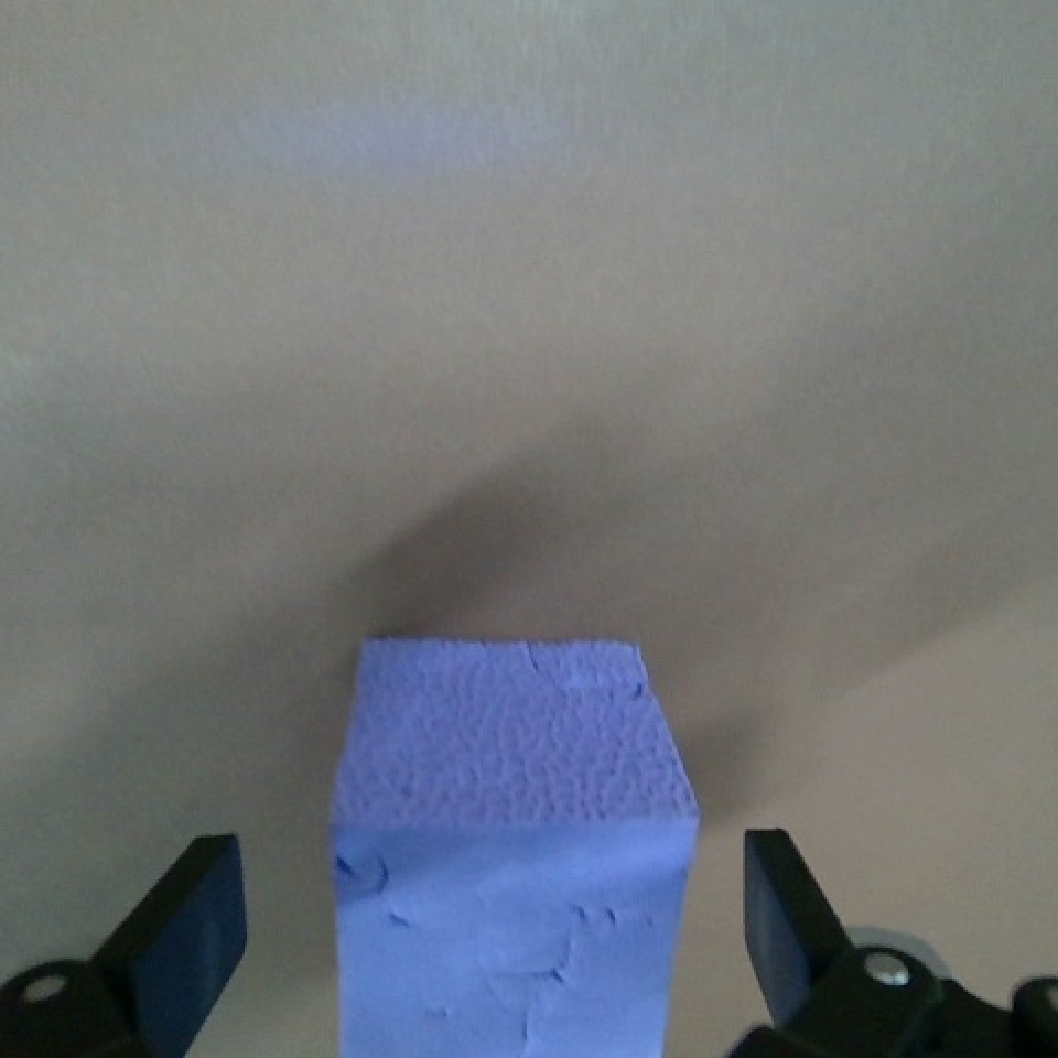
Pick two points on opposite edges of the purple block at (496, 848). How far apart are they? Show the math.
Actual span ≈ 5.4 cm
Endpoints: (333, 848), (693, 848)
Span in the image = 693 − 333 = 360 px
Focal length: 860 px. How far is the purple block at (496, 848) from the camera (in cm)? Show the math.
Depth = focal length × actual span ÷ span in the image = 860 × 5.4 ÷ 360 = 12.9 cm
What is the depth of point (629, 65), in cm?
14.7
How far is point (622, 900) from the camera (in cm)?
13.2
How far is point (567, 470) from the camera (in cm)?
17.3
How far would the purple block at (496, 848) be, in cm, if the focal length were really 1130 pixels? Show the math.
Depth = focal length × actual span ÷ span in the image = 1130 × 5.4 ÷ 360 = 16.9 cm
